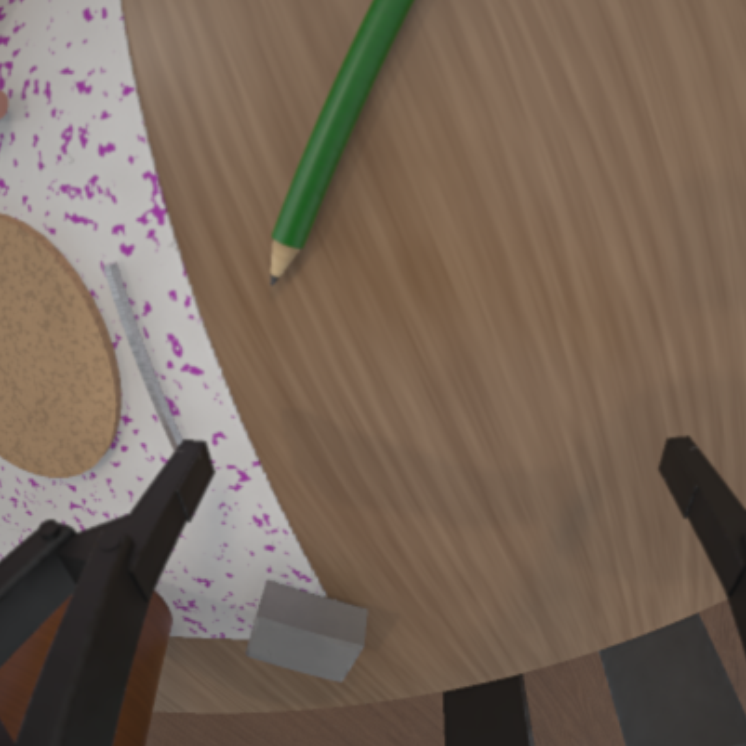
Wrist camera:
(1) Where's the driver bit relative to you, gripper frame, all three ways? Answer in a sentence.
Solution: Measured from the fingertips in the gripper frame, the driver bit lies 7.9 centimeters to the left, 1.5 centimeters up and 2.2 centimeters forward.
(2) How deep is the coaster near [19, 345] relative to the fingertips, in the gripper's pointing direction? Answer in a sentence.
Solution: Depth-wise, along the approach, the coaster lies in front of the fingers by 2.1 centimeters.
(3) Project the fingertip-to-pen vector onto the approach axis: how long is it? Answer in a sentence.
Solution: Measured along the approach axis, the fingertips are short of the pen by 2.3 centimeters.
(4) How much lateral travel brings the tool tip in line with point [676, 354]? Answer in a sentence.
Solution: The left/right displacement of point [676, 354] relative to the tool tip is 6.5 centimeters to the right.
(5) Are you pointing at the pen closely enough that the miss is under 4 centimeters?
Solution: No.
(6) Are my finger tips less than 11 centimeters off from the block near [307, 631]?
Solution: Yes.
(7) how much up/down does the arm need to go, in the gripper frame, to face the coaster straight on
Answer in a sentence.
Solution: In the gripper frame, the coaster's up/down displacement from the approach line is 1.7 centimeters up.
